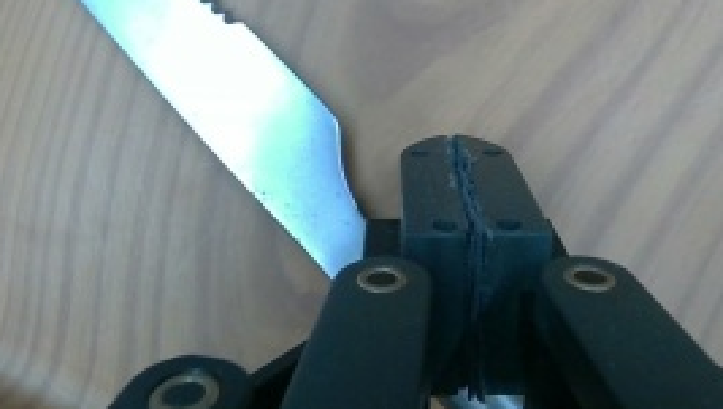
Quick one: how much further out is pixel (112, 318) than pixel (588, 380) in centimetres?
about 6.0 cm
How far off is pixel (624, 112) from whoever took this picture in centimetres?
about 10.6 cm
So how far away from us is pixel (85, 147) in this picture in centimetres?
about 11.9 cm
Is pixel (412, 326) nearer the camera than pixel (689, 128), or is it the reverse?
pixel (412, 326)
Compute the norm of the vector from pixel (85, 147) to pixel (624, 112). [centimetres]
about 10.4 cm
